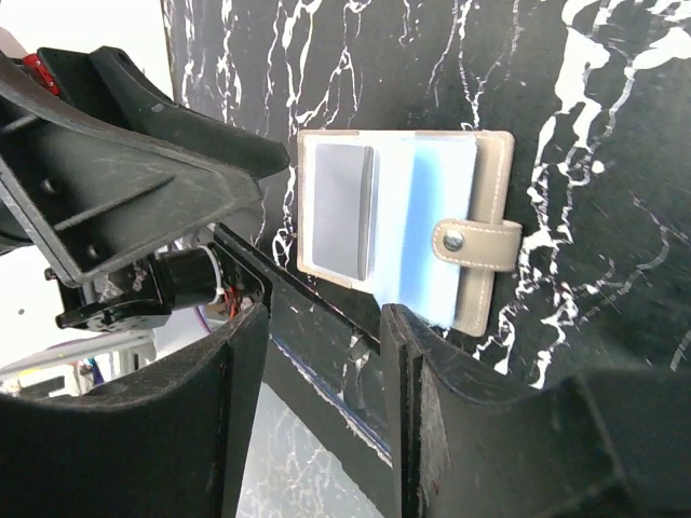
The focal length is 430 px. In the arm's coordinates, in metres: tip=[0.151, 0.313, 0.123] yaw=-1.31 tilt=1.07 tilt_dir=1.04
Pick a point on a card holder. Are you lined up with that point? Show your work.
Card holder: pixel (481, 243)
Spot straight below the gripper: (483, 272)
Gap right in the image ≈ 0.009 m
Gap up in the image ≈ 0.016 m
Image right, in the arm's axes = (cos(yaw), sin(yaw)) = (cos(-1.31), sin(-1.31)) = (0.258, -0.966)
Image up, in the arm's axes = (-sin(yaw), cos(yaw)) = (0.966, 0.258)
Move = gap right × image right + gap up × image up = 0.009 × (0.258, -0.966) + 0.016 × (0.966, 0.258) = (0.018, -0.005) m
New position = tip + move = (0.151, 0.313) + (0.018, -0.005) = (0.169, 0.308) m
Distance to move = √(0.018² + (-0.005)²) = 0.019 m
Lined up (within 0.02 m)? 0.019 < 0.02, so yes
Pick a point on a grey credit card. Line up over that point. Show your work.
Grey credit card: pixel (343, 167)
Spot straight below the gripper: (483, 272)
Gap right in the image ≈ -0.096 m
Gap up in the image ≈ 0.051 m
Image right, in the arm's axes = (cos(yaw), sin(yaw)) = (cos(-1.31), sin(-1.31)) = (0.258, -0.966)
Image up, in the arm's axes = (-sin(yaw), cos(yaw)) = (0.966, 0.258)
Move = gap right × image right + gap up × image up = -0.096 × (0.258, -0.966) + 0.051 × (0.966, 0.258) = (0.024, 0.106) m
New position = tip + move = (0.151, 0.313) + (0.024, 0.106) = (0.175, 0.419) m
Distance to move = √(0.024² + 0.106²) = 0.109 m
Lined up before moving (within 0.02 m)? 0.109 ≥ 0.02, so no
